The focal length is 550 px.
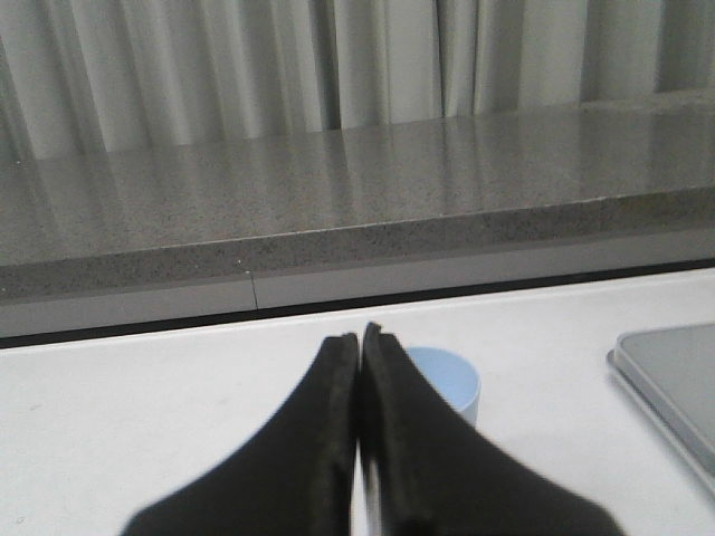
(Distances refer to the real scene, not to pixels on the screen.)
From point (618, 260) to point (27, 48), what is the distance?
3.572 feet

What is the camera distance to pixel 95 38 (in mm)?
1055

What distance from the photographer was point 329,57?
1118mm

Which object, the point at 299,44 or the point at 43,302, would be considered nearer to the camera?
the point at 43,302

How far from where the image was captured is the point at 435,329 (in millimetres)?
546

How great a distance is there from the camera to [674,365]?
404 millimetres

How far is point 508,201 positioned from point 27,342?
53.8 cm

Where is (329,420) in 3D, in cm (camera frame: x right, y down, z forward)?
(-0.4, 2.7, 8.3)

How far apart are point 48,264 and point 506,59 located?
0.954 meters

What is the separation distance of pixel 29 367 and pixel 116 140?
0.684 m

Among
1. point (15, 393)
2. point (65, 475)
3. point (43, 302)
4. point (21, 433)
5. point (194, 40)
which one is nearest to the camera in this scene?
point (65, 475)

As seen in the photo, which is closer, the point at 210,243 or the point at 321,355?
the point at 321,355

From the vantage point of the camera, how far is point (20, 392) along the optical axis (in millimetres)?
513

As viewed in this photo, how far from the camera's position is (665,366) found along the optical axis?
1.324ft

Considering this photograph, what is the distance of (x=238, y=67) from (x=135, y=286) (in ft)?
2.122

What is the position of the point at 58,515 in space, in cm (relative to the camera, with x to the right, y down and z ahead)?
(-20.4, 18.5, 37.5)

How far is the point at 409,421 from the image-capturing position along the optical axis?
0.081 meters

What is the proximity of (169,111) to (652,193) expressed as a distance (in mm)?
900

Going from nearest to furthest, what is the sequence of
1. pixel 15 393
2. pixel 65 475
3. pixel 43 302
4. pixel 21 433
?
pixel 65 475 → pixel 21 433 → pixel 15 393 → pixel 43 302

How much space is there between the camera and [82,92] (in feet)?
3.605

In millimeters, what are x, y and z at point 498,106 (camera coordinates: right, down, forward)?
(300, -292, 1177)

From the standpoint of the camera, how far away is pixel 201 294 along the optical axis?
1.937ft

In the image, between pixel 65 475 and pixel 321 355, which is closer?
pixel 321 355
